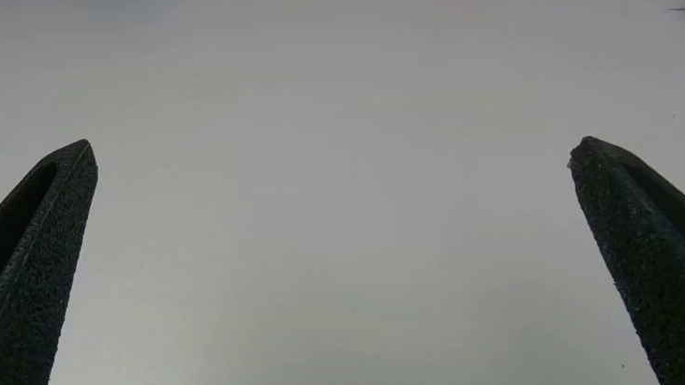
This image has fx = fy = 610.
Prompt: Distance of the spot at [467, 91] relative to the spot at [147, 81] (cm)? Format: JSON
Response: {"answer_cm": 19.7}

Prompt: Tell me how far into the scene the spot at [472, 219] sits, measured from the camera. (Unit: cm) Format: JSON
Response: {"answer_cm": 28.9}

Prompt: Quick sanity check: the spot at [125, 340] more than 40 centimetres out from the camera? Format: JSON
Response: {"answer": false}

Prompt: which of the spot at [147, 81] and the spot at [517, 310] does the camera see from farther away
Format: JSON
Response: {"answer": "spot at [147, 81]"}

